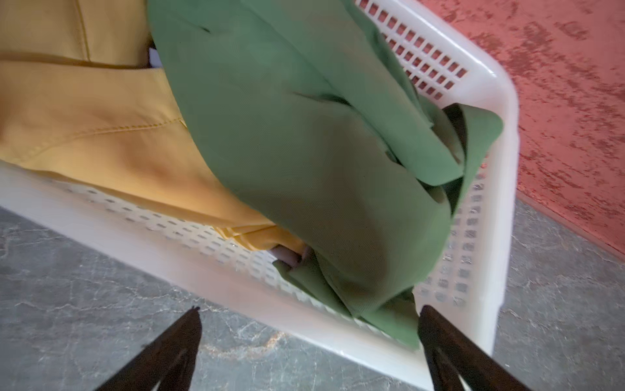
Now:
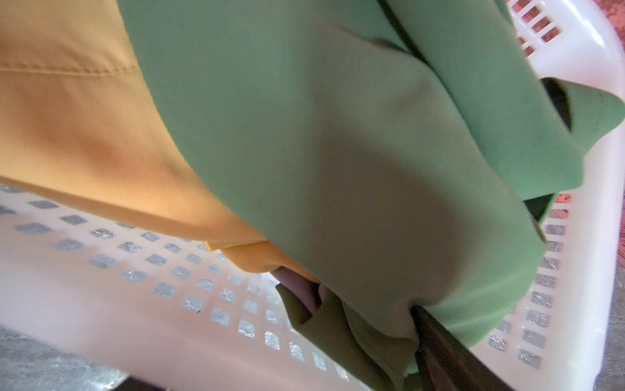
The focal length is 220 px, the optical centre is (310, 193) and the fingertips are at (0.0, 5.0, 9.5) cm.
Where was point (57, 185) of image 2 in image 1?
[141, 194]
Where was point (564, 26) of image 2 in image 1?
[468, 67]
